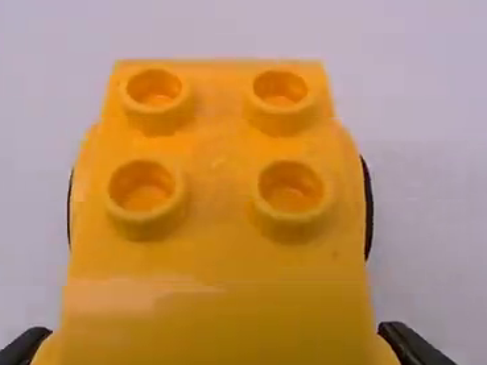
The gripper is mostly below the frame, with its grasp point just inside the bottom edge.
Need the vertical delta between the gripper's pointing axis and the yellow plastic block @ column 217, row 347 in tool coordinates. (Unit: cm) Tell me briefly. A correction of 3.0 centimeters up.
